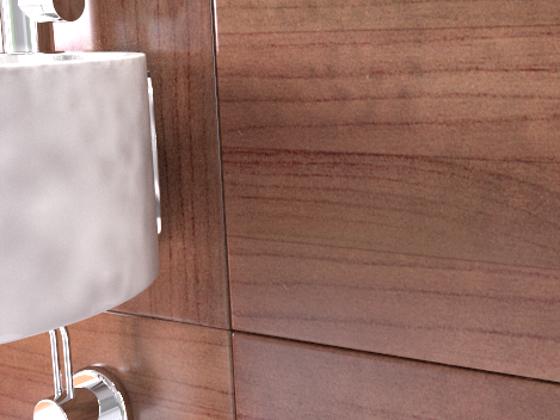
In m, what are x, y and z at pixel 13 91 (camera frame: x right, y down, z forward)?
(-0.16, -0.07, 0.65)

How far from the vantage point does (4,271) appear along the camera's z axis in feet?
2.15

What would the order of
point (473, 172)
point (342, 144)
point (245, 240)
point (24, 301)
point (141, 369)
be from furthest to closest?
point (141, 369)
point (245, 240)
point (342, 144)
point (473, 172)
point (24, 301)

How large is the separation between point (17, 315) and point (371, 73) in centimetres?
30

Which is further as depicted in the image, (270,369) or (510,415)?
(270,369)

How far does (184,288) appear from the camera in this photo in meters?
0.91

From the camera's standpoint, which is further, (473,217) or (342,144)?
(342,144)

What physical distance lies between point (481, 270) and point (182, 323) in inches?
11.7

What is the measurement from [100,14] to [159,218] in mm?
188

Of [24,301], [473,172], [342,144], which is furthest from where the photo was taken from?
[342,144]

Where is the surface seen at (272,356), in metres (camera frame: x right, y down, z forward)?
(-0.01, 0.12, 0.87)

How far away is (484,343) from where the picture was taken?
0.75 m

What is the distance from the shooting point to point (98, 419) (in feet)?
3.19

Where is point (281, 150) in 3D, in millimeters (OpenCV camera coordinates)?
(1, -46, 828)

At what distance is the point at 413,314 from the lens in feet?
2.55

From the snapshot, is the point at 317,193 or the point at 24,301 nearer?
the point at 24,301

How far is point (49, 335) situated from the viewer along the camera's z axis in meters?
1.03

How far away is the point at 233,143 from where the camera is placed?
0.86 metres

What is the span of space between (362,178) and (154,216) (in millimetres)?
159

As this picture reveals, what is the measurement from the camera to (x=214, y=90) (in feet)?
2.82

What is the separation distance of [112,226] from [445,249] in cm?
23

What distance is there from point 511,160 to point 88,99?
28cm

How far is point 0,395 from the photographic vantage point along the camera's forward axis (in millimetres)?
1094
